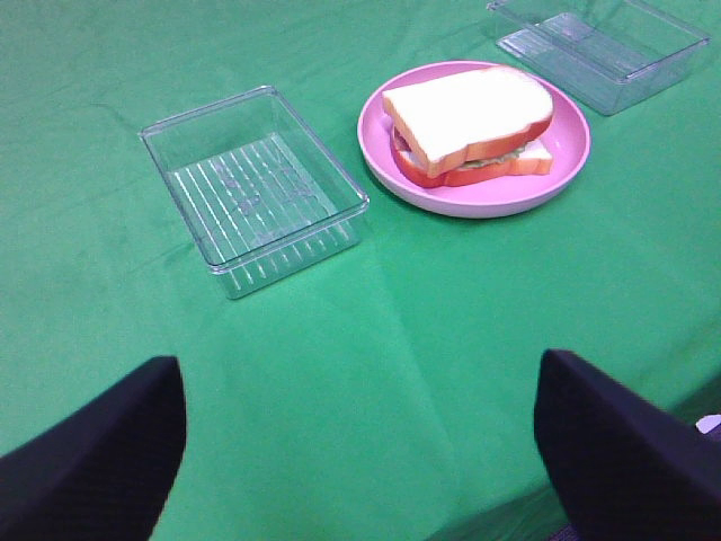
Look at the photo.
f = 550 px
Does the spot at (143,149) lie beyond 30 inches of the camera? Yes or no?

no

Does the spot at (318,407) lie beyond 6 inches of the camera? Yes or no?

yes

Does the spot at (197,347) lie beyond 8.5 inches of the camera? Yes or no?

yes

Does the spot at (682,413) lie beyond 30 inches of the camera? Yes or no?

no

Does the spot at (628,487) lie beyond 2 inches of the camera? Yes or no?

yes

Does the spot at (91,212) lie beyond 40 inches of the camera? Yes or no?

no

